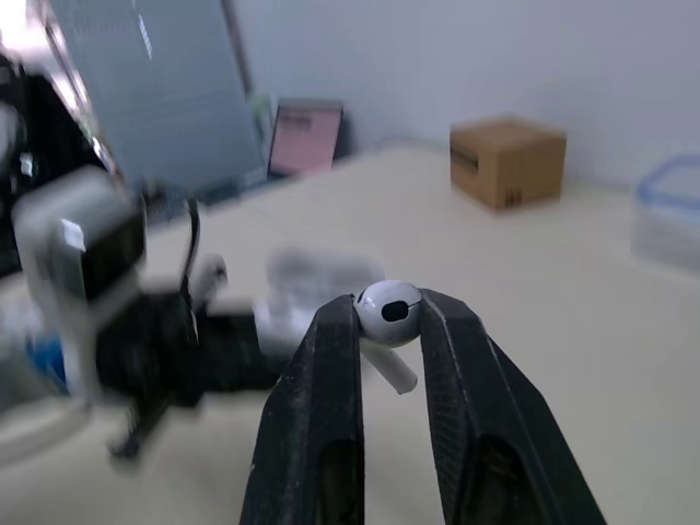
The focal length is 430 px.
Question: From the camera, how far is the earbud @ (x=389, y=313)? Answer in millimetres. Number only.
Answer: 95

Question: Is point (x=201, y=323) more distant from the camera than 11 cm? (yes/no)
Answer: Yes

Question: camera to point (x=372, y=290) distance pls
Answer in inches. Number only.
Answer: 3.9

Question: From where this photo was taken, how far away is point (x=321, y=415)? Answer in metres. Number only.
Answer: 0.061

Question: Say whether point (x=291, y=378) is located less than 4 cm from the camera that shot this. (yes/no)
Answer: No

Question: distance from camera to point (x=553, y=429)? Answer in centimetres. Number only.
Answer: 6.1

